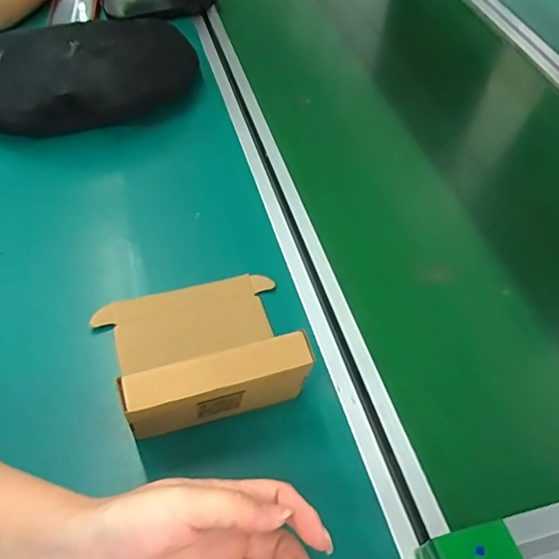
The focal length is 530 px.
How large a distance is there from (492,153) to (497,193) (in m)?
0.08

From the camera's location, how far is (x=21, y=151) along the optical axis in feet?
1.90

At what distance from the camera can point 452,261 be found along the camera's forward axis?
1.19 m

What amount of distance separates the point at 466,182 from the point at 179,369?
39.14 inches

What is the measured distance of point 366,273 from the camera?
4.444 ft

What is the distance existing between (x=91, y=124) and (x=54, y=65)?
74mm

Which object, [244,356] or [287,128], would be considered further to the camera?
[287,128]

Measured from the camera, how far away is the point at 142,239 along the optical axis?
0.52 metres

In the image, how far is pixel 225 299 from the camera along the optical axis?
47.4 cm

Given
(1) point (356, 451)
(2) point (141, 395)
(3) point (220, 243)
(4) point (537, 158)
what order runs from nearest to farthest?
(2) point (141, 395)
(1) point (356, 451)
(3) point (220, 243)
(4) point (537, 158)

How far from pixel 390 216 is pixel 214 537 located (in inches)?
44.12

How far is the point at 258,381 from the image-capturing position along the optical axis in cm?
35.2

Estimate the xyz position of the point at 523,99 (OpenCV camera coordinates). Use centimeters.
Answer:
(44.0, -32.6, 100.1)

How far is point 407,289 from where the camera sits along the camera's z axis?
128.9 centimetres

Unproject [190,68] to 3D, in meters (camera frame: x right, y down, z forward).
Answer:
(-0.109, -0.257, 0.642)

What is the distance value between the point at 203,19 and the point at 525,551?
2.475ft

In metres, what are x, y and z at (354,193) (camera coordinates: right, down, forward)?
(0.182, -0.211, 1.316)

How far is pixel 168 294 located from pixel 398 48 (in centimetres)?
104.9

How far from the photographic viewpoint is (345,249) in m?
1.38

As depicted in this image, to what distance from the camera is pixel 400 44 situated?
1252 millimetres

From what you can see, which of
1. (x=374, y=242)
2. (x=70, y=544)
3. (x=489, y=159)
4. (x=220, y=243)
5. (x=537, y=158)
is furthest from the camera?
(x=374, y=242)

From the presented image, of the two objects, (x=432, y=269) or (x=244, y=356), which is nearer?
(x=244, y=356)

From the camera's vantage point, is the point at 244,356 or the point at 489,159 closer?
the point at 244,356
